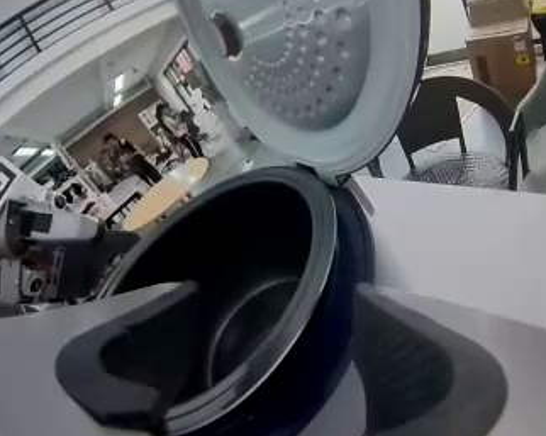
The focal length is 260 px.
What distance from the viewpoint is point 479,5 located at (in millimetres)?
1438

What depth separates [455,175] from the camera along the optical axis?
934mm

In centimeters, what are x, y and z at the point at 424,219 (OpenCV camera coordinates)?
(24.5, 1.0, 39.0)

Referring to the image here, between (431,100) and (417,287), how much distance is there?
92.5 centimetres

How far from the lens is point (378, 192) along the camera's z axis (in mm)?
482

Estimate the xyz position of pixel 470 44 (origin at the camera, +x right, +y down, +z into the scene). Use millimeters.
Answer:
(1659, -1341, 1507)

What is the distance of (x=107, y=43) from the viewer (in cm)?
347.7

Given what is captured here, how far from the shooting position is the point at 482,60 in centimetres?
152.3

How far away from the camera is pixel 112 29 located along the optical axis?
3.433m

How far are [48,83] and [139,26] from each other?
1990mm

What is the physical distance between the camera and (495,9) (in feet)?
4.415

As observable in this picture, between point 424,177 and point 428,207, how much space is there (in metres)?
0.766

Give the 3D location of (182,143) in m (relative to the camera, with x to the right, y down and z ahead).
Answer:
(-2.380, -1.881, 6.318)

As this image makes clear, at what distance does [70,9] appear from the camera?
3172mm

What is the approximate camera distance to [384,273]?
0.366m
